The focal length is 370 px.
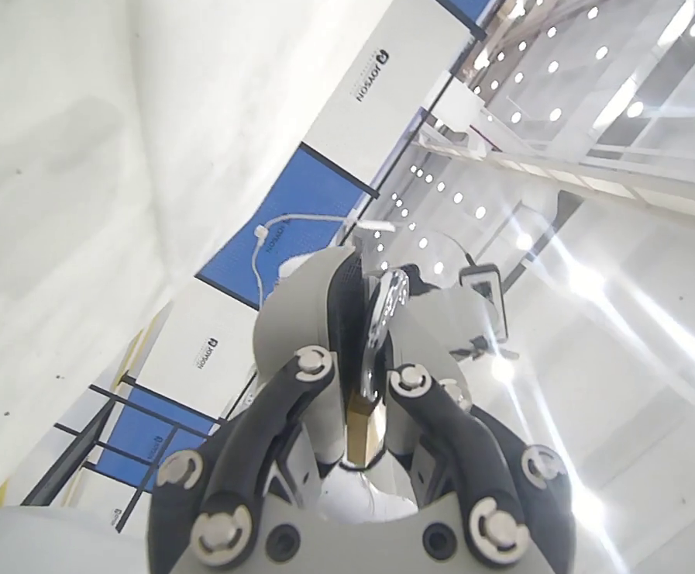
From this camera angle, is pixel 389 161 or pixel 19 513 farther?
pixel 389 161

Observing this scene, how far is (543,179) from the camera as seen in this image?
921.2 cm

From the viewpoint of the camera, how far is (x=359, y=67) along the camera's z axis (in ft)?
9.01

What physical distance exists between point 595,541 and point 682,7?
9939 mm

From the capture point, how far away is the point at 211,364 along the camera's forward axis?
4.02m

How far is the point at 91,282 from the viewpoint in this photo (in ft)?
0.53

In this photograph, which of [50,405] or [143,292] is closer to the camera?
[50,405]

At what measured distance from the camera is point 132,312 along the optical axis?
10.78 inches

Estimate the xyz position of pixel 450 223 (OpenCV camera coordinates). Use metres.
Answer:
(3.002, -1.839, 10.632)

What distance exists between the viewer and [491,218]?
32.496 ft

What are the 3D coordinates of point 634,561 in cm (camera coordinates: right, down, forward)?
(457.8, 440.9, 523.7)

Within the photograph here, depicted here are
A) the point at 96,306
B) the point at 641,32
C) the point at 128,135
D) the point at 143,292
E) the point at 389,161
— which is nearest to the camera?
the point at 128,135

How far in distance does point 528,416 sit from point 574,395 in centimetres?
109.8

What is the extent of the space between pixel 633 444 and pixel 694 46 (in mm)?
7159

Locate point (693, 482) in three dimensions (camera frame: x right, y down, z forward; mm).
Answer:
(4874, 2771, 4576)

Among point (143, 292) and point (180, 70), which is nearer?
point (180, 70)

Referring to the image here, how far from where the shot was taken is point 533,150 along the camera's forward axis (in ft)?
30.66

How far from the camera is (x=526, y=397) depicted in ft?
26.23

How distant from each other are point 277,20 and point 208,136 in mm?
57

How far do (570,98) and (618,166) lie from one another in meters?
2.45

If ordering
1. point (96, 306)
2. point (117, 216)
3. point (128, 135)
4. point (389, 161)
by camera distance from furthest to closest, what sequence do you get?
point (389, 161), point (96, 306), point (117, 216), point (128, 135)

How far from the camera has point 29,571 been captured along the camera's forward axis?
1.081 feet

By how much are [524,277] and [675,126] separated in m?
4.33
